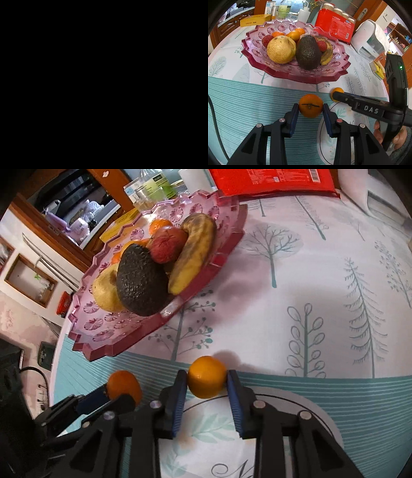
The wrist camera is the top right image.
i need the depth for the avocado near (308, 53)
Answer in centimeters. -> 14.5 cm
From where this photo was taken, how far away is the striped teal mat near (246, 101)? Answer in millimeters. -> 115 mm
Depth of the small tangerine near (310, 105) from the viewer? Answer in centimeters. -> 10.9 cm
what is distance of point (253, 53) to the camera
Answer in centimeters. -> 10.8 cm
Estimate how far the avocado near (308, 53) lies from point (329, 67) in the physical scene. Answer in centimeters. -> 6.2 cm
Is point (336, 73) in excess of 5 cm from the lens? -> yes
